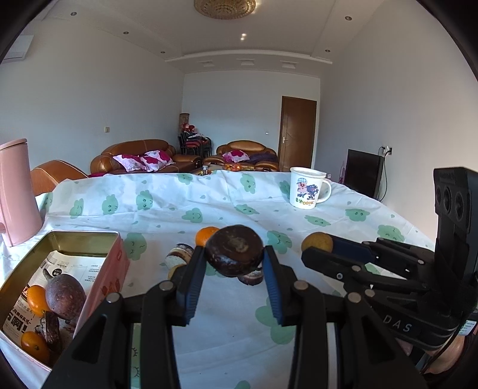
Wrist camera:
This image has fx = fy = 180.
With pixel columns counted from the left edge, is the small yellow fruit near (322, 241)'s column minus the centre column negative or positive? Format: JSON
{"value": "positive"}
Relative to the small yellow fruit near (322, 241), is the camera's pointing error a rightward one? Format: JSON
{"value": "no"}
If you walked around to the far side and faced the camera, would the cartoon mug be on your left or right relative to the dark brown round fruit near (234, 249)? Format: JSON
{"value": "left"}
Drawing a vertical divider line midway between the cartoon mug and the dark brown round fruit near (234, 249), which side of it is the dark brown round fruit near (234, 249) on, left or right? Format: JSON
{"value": "left"}
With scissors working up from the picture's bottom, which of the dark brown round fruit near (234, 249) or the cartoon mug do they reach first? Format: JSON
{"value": "the dark brown round fruit"}
